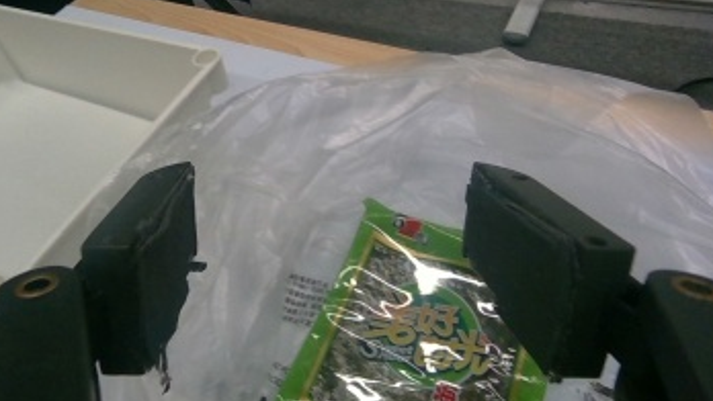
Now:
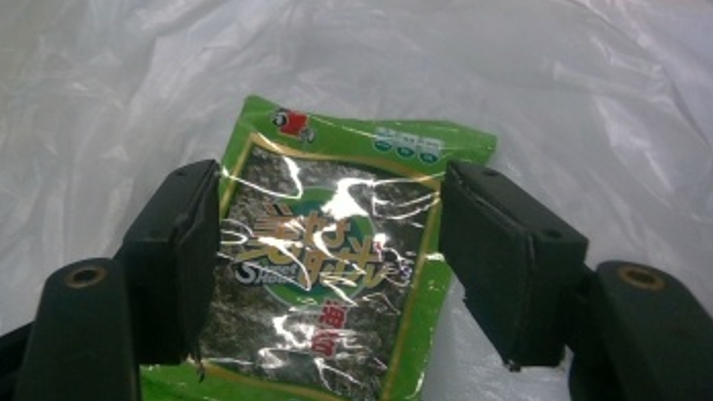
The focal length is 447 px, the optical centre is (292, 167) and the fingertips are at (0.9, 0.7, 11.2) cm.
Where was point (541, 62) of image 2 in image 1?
[629, 208]
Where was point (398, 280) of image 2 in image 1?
[501, 371]
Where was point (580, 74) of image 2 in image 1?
[663, 222]
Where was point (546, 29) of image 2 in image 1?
[632, 183]
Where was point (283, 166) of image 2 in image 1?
[400, 261]
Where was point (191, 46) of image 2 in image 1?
[318, 150]
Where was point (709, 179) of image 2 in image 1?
out of view
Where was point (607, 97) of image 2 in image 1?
[687, 243]
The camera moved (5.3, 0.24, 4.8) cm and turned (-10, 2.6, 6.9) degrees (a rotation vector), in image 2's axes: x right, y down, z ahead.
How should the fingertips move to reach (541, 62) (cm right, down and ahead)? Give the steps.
In image 1: (629, 208)
Lens distortion: small
Without the rotation = (629, 208) rotated by (10, -2.6, -6.9) degrees = (598, 91)
Shift in x = 598 - 541 = 57 px
Pixels from centre = 598 - 292 = 306 px
Depth = (focal length × move right - pixels from centre × move ahead) / shift = (447 × 5.3 - 306 × 4.8) / 57 = (2369.1 - 1468.8) / 57 = 900.3 / 57 = 15.8 cm
Right of the camera = (x - centre x) × depth / focal length = (541 - 292) × 15.8 / 447 = 8.8 cm
Down from the camera = (y - centre y) × depth / focal length = (62 - 167) × 15.8 / 447 = -3.7 cm
Offset = (right, down, depth) - fingertips = (8.8, -3.7, 15.8) - (0.9, 0.7, 11.2) = (7.9, -4.4, 4.6) cm
If I closed now, would that point be between the fingertips? no
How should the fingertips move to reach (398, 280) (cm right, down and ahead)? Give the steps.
In image 1: (501, 371)
Lens distortion: small
Without the rotation = (501, 371) rotated by (10, -2.6, -6.9) degrees = (483, 257)
Shift in x = 483 - 398 = 85 px
Pixels from centre = 483 - 292 = 191 px
Depth = (focal length × move right - pixels from centre × move ahead) / shift = (447 × 5.3 - 191 × 4.8) / 85 = (2369.1 - 916.8) / 85 = 1452.3 / 85 = 17.1 cm
Right of the camera = (x - centre x) × depth / focal length = (398 - 292) × 17.1 / 447 = 4.1 cm
Down from the camera = (y - centre y) × depth / focal length = (280 - 167) × 17.1 / 447 = 4.3 cm
Offset = (right, down, depth) - fingertips = (4.1, 4.3, 17.1) - (0.9, 0.7, 11.2) = (3.2, 3.6, 5.9) cm
If I closed now, would that point be between the fingertips? no
